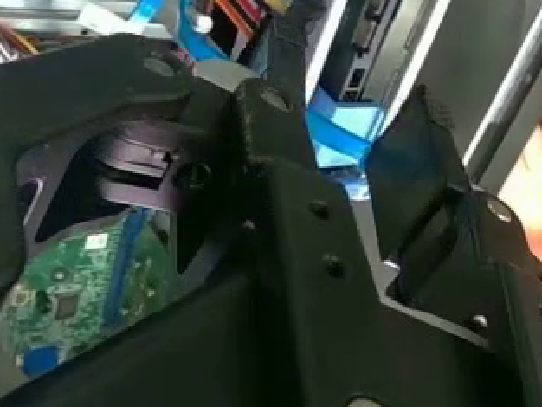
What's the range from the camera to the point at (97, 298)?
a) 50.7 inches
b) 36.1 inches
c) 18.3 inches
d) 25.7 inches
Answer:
c)
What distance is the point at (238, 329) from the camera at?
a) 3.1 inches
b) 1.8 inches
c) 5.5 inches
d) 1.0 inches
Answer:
a)
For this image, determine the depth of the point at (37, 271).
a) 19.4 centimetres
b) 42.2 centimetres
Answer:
b)
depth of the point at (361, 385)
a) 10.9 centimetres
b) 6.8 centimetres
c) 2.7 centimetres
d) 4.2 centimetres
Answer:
b)
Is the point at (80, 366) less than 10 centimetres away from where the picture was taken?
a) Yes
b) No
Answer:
a)
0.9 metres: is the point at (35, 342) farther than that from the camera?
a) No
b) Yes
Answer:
a)
